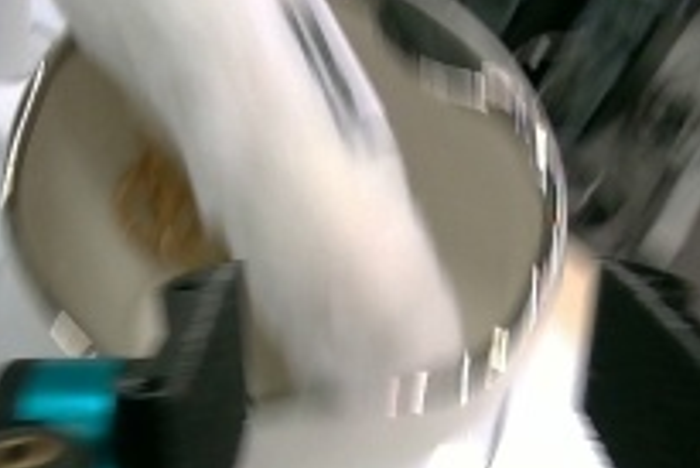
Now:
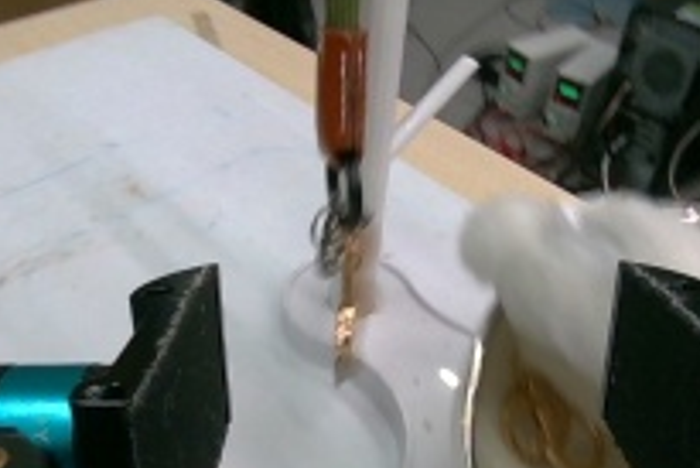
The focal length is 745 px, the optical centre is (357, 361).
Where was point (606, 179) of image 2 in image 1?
hidden
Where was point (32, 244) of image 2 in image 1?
out of view
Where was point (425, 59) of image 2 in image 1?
out of view
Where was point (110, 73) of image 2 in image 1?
out of view
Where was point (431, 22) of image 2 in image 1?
out of view
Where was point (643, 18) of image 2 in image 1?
out of view
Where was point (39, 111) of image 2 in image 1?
out of view
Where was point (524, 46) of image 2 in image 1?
out of view
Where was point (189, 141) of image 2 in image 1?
out of view
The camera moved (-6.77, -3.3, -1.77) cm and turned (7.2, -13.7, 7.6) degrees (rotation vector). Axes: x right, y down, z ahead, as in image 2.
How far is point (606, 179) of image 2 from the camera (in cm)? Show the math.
Match in image 1: hidden, so can't triangulate
Estimated depth ≈ 155.9 cm
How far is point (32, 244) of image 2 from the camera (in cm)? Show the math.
Match in image 1: out of view, so can't triangulate
Estimated depth ≈ 34.9 cm
